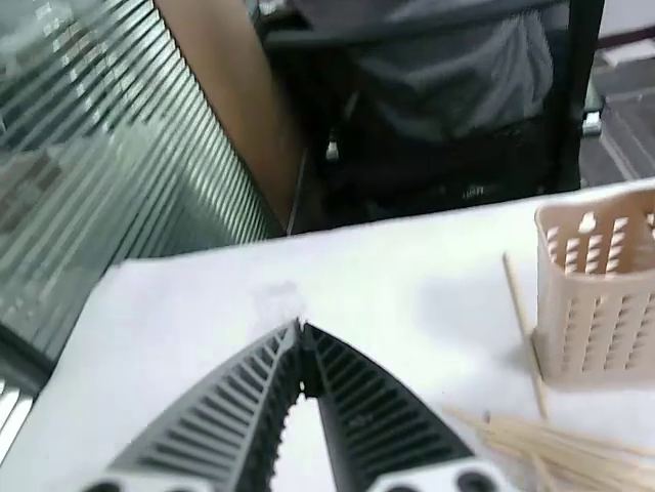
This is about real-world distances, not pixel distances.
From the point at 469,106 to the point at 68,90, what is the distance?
0.59 metres

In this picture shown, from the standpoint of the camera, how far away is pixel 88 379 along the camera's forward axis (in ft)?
1.68

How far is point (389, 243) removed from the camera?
0.52 m

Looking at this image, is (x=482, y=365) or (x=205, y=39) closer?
(x=482, y=365)

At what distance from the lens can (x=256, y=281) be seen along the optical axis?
0.54 metres

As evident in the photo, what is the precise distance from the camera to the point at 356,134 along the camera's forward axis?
0.82 m

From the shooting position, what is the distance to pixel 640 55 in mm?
1787

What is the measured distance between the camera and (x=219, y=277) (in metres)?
0.56

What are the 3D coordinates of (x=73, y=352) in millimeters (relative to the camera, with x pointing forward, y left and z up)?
(543, 283, -129)

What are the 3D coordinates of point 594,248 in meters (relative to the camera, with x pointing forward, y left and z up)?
(0.355, -0.211, -0.006)

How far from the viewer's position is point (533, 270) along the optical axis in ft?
1.50

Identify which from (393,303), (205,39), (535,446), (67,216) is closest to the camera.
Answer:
(535,446)

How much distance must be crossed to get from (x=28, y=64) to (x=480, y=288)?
60.9cm

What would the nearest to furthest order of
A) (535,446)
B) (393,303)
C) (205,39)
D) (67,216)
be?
(535,446), (393,303), (67,216), (205,39)

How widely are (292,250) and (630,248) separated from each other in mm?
335

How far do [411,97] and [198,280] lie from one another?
1.417 ft

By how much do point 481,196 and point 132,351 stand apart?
62.3 centimetres

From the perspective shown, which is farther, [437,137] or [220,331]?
[437,137]

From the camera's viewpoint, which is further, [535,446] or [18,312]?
[18,312]

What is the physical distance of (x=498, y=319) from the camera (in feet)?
1.42

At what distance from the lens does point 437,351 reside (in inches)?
16.79

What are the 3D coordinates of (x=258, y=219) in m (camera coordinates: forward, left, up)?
(1.149, 0.144, 0.052)

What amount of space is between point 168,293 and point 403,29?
47.4 centimetres
